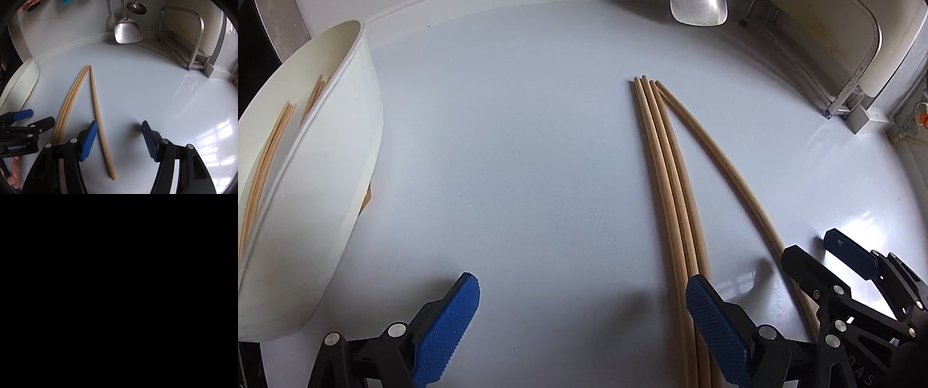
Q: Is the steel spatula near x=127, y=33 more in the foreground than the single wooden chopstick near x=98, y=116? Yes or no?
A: no
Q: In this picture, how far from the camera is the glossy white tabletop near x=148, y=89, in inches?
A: 6.3
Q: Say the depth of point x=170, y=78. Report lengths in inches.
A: 6.7
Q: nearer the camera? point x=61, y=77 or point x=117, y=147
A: point x=117, y=147
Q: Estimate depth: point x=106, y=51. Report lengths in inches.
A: 10.1
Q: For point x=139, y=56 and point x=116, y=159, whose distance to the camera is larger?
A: point x=139, y=56
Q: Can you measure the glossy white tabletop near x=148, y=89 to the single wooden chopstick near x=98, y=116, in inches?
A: 3.9
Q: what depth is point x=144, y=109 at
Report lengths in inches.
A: 5.4
